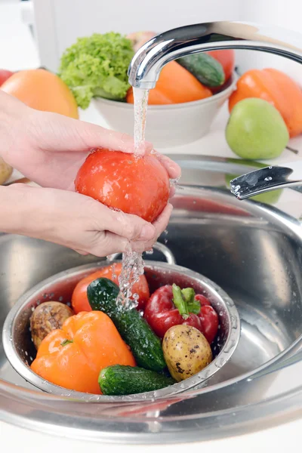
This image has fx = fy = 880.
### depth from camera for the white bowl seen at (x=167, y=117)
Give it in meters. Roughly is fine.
~1.14m

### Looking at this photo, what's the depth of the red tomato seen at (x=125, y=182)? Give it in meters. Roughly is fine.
~0.86m

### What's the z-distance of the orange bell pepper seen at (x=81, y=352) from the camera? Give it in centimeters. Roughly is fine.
~88cm

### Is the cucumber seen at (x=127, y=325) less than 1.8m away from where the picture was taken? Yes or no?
Yes

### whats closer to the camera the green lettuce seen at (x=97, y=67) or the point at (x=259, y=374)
The point at (x=259, y=374)

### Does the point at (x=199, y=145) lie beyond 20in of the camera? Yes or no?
Yes

